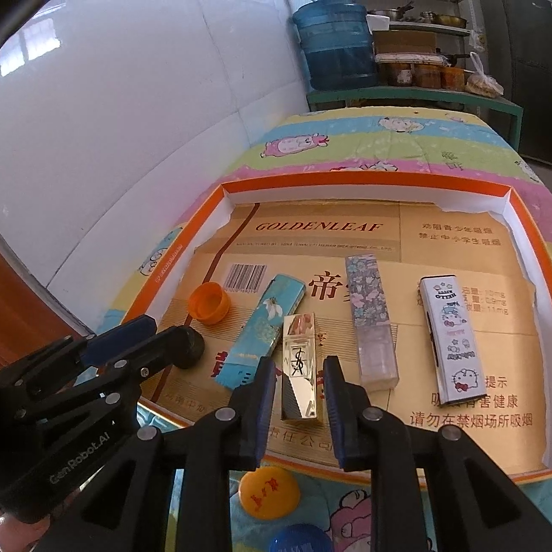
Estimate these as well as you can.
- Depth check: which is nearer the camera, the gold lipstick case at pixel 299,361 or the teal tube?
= gold lipstick case
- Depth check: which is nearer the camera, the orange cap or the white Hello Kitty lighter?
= orange cap
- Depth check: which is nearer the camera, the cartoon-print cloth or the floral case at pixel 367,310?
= floral case
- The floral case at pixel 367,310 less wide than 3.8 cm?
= yes
